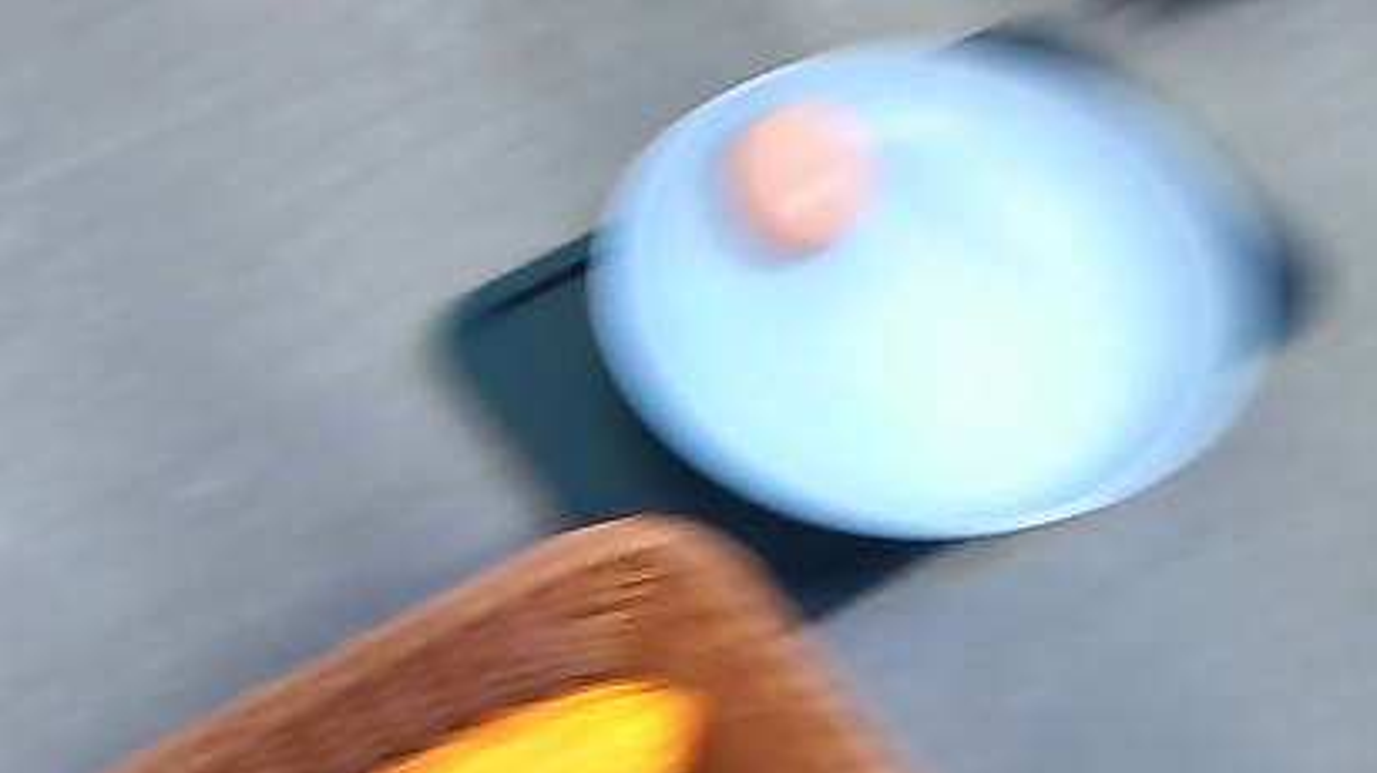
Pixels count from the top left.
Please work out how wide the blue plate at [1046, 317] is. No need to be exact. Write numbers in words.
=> Twenty-four centimetres
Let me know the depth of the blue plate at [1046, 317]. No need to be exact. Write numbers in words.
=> Fifty-three centimetres
